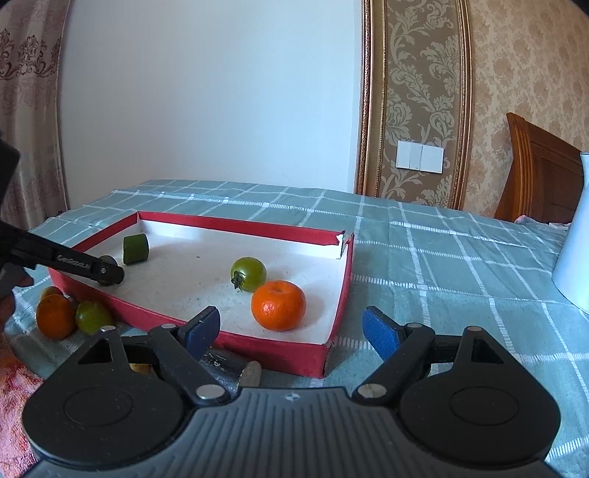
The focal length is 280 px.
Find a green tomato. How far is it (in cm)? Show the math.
Position in the image: (248, 273)
Edge pixels: (230, 274), (266, 274)
Size in the image = 266 − 230 = 36 px
Actual size ≈ 3.3 cm
Depth = focal length × actual size / size in the image = 280 × 3.3 / 36 = 25.7 cm
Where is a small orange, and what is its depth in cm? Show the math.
Position in the image: (279, 304)
Edge pixels: (251, 305), (305, 305)
Size in the image = 305 − 251 = 54 px
Actual size ≈ 4.3 cm
Depth = focal length × actual size / size in the image = 280 × 4.3 / 54 = 22.3 cm
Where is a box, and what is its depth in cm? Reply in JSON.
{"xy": [184, 276], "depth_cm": 28.1}
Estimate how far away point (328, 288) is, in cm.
27.3
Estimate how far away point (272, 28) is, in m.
0.70
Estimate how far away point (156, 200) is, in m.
0.55
